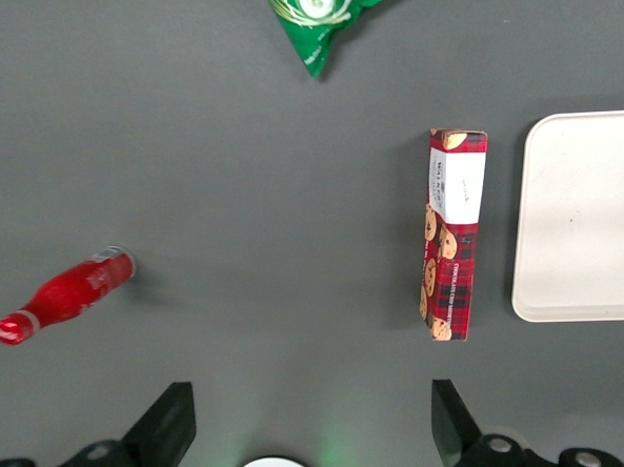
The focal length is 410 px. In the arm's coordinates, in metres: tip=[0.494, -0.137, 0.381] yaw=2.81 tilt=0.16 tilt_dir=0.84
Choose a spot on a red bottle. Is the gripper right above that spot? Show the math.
Red bottle: at (64, 297)
Spot straight below the gripper: (345, 203)
Gap right in the image ≈ -0.296 m
Gap up in the image ≈ -0.075 m
Image right, in the arm's axes = (cos(yaw), sin(yaw)) = (cos(2.81), sin(2.81)) = (-0.946, 0.326)
Image up, in the arm's axes = (-sin(yaw), cos(yaw)) = (-0.326, -0.946)
Move = gap right · image right + gap up · image up = -0.296 · (-0.946, 0.326) + (-0.075) · (-0.326, -0.946) = (0.304, -0.026) m
New position = tip + move = (0.494, -0.137) + (0.304, -0.026) = (0.798, -0.163) m
Distance to move = √(0.304² + (-0.026)²) = 0.305 m
Lined up (within 0.02 m)? 0.305 ≥ 0.02, so no
